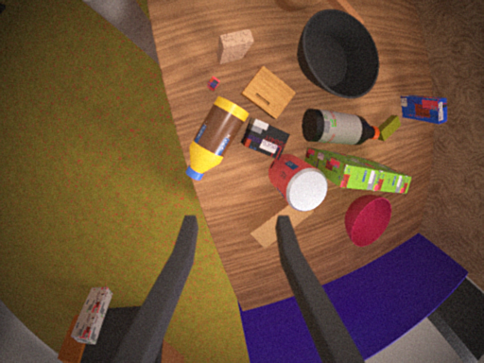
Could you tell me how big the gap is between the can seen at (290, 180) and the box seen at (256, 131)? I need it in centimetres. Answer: ~1 centimeter.
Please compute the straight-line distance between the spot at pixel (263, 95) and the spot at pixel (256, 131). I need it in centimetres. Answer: ~7 centimeters.
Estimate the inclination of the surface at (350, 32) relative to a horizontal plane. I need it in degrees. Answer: ~73 deg.
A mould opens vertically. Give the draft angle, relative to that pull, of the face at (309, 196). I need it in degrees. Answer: ~90 deg.
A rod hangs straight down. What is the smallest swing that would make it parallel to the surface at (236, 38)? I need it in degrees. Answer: ~89 deg.
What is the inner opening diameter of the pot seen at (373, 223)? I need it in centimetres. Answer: ~14 centimeters.
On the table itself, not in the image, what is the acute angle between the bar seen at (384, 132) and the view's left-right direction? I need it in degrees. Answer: ~37 deg.
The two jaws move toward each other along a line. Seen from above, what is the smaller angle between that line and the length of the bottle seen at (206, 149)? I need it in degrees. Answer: ~59 deg.
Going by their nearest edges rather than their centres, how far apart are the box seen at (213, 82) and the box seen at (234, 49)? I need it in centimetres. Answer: ~3 centimeters.
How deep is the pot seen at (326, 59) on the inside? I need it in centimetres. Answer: ~7 centimeters.
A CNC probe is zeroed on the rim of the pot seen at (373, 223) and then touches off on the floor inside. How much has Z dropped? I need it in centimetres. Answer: ~5 centimeters.
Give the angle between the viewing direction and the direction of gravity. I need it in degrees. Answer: ~22 deg.
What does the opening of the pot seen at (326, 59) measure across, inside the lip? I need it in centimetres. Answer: ~16 centimeters.
